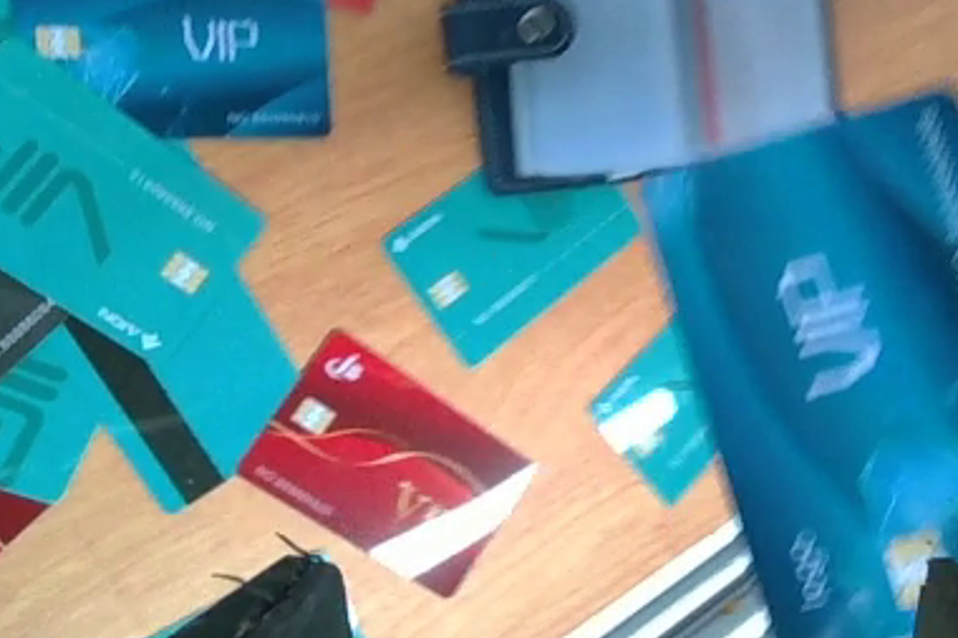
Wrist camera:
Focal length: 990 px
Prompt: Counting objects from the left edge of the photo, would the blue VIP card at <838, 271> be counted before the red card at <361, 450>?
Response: No.

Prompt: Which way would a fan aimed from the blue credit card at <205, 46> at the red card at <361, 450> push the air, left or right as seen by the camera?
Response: Right.

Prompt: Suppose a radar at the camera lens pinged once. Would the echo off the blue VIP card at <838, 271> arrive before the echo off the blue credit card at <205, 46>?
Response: Yes.

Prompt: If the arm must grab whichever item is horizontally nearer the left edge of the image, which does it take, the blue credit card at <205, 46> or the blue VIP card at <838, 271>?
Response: The blue credit card.

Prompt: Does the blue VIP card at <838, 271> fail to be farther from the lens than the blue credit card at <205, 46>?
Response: Yes.

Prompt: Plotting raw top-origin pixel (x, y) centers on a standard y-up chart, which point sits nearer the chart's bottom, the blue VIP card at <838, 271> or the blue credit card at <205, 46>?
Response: The blue credit card.

